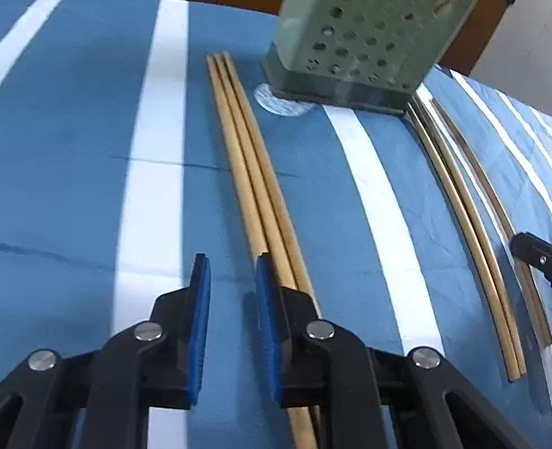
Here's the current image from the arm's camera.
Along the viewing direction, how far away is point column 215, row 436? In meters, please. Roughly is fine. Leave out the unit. 0.11
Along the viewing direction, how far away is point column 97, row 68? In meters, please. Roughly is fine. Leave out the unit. 0.20
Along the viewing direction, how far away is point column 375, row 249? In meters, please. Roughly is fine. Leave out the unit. 0.19
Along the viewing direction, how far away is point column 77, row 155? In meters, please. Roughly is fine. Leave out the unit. 0.16
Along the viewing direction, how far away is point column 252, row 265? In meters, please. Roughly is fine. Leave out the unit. 0.16
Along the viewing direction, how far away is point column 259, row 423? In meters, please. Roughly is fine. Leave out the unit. 0.12
